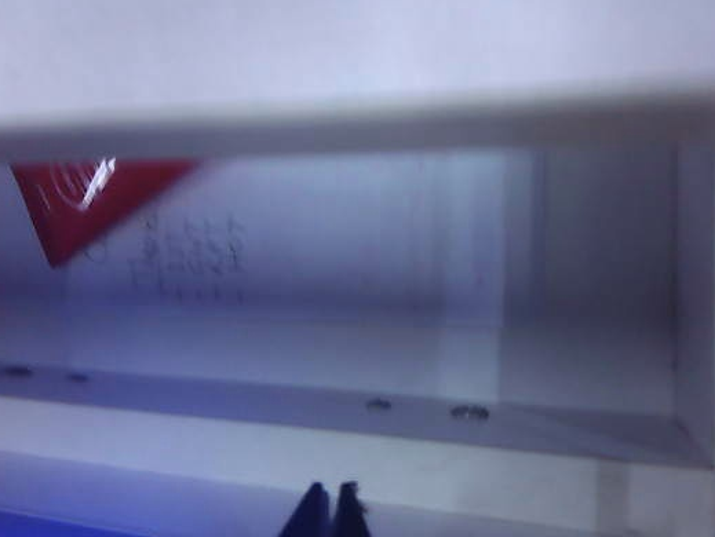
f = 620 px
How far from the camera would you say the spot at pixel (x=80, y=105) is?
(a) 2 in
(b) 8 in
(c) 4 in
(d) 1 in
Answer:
c
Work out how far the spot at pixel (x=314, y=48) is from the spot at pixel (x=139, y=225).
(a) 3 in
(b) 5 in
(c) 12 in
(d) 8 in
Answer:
d
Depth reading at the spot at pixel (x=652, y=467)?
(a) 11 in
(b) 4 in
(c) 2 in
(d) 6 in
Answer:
d
